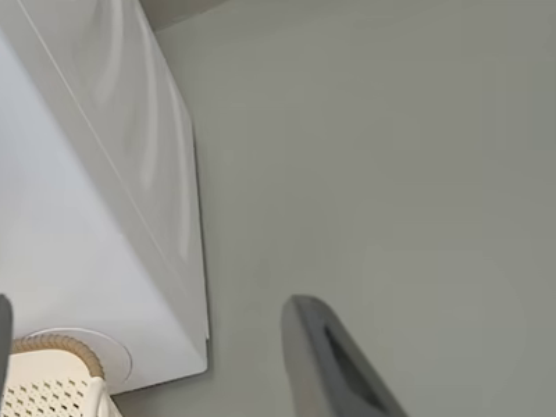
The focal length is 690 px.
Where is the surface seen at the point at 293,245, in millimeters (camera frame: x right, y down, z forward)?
(14, 41, 768)

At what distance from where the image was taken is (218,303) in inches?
28.75

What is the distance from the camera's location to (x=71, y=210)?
0.485 metres

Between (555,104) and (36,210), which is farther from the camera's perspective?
(555,104)

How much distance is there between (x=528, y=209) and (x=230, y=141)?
39.5cm

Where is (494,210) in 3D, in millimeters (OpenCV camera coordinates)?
(203, 4, 729)

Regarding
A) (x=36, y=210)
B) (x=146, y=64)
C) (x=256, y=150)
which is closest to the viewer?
(x=36, y=210)

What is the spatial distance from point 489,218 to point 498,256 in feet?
0.165

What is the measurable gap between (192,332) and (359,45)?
22.27 inches

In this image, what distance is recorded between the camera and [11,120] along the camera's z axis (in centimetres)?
43.1

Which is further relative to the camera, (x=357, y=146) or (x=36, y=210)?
(x=357, y=146)

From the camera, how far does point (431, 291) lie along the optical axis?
675 mm

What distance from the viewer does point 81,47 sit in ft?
1.802

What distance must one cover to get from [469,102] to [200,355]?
0.449m

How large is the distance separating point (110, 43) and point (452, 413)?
445mm

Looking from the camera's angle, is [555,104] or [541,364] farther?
[555,104]

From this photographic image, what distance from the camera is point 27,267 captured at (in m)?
0.515

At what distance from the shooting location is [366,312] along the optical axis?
2.213ft

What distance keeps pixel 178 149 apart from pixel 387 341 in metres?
0.350

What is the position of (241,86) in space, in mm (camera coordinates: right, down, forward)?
(-60, -180, 1047)

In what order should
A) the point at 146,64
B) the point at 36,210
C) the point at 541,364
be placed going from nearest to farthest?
the point at 36,210
the point at 541,364
the point at 146,64

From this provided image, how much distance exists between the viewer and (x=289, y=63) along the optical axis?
1050mm

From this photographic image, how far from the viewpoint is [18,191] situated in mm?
468
